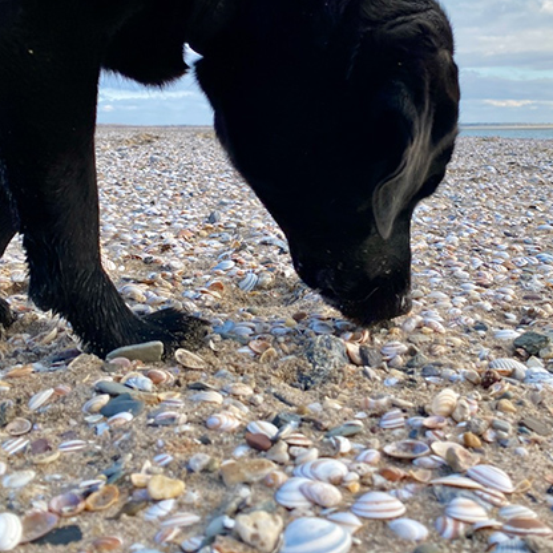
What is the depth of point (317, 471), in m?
0.397
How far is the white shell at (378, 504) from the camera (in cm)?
36.8
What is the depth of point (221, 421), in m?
0.450
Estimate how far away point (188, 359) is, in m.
0.569
